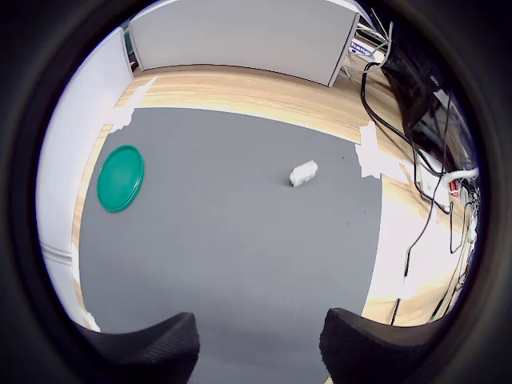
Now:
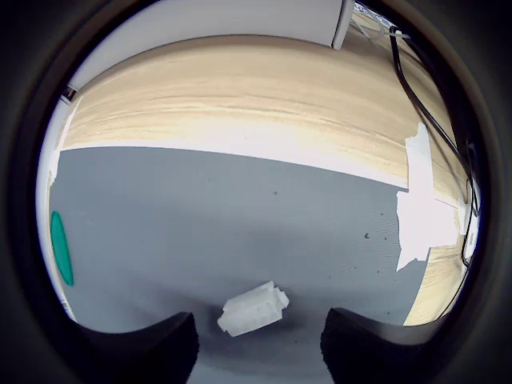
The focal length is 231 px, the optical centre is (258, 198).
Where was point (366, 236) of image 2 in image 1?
[342, 157]
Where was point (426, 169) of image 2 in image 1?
[373, 139]
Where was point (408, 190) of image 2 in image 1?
[360, 145]
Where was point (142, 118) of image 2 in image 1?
[240, 102]
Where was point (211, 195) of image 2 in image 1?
[281, 135]
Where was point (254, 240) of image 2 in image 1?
[299, 152]
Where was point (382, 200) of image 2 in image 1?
[348, 146]
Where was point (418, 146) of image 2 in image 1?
[368, 130]
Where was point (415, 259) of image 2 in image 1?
[371, 175]
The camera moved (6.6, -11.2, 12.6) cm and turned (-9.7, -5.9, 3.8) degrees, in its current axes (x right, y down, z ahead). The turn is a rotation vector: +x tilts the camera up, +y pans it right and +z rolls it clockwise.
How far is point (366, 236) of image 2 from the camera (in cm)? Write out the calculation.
In image 1: (342, 157)
Lens distortion: too large to triangulate
Estimated depth ≈ 9.6 cm
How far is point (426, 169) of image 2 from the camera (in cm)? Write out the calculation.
In image 1: (373, 139)
Lens distortion: too large to triangulate
Estimated depth ≈ 9.6 cm
